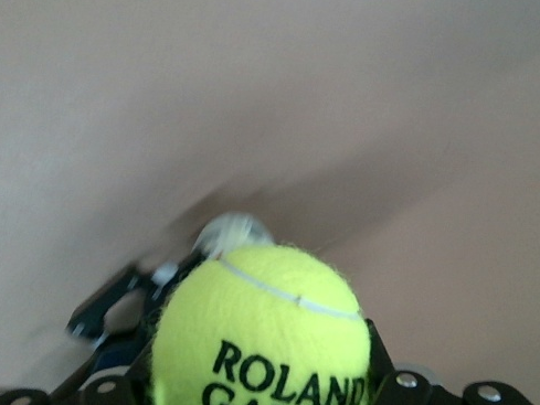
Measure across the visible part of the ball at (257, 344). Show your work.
Physical span ≈ 6.3 cm
Endpoints: (154, 344), (369, 344)
Span in pixels = 369 - 154 = 215 px
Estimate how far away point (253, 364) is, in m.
0.108
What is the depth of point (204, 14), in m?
0.336
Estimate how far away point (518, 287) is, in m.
0.454
